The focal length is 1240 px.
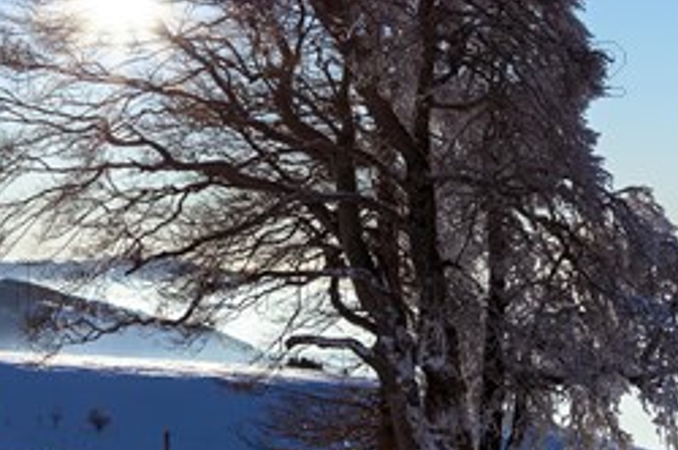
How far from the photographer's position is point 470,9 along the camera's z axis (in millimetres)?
17332

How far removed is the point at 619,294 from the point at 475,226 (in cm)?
237

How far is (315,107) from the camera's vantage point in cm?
1793

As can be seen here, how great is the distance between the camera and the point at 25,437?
69.7m

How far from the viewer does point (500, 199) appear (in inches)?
667

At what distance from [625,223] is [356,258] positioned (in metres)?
3.84

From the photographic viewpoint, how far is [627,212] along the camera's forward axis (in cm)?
1711

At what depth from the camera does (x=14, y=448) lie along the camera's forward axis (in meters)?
64.6

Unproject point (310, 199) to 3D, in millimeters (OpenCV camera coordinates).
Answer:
(-378, -360, 17330)

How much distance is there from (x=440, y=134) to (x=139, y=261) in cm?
475

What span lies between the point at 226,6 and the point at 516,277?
5457mm

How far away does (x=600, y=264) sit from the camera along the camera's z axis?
1695cm

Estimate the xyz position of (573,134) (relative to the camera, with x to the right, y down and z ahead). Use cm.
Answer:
(321, -124, 1684)

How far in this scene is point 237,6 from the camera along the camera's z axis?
16.3 m

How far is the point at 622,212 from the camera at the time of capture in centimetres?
1710

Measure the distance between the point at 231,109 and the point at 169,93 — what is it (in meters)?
0.85

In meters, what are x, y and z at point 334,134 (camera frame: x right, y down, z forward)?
(-0.05, -1.30, 17.85)

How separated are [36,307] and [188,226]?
2.34 m
